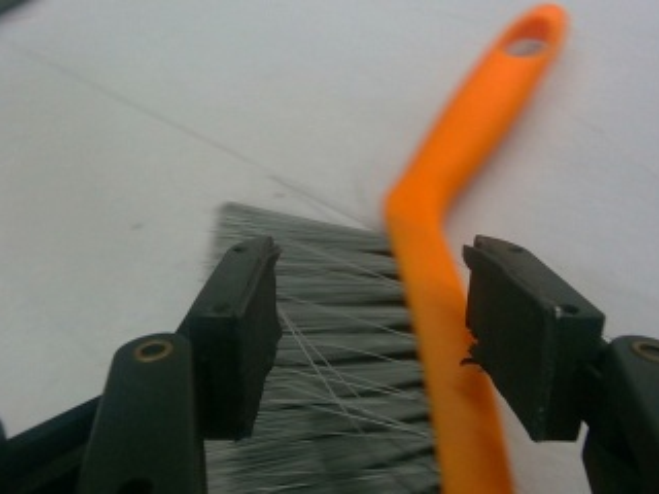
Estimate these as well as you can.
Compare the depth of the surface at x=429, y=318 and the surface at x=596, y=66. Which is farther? The surface at x=596, y=66.
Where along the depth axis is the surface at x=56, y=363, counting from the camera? Roughly 157 mm.
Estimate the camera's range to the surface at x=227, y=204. Roughly 175 mm.
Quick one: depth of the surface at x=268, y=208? Roughly 169 mm.
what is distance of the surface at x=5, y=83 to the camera Roughly 246 mm.
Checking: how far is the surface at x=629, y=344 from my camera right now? Roughly 65 mm.
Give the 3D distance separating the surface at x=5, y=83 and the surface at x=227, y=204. Roughly 173 mm.
